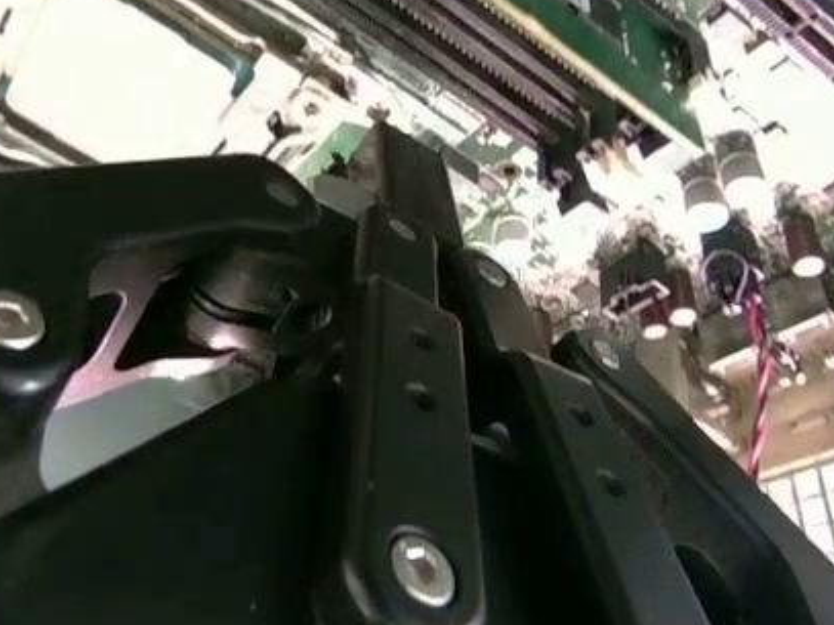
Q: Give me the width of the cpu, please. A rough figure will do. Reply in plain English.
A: The width across the cpu works out to 4 cm.
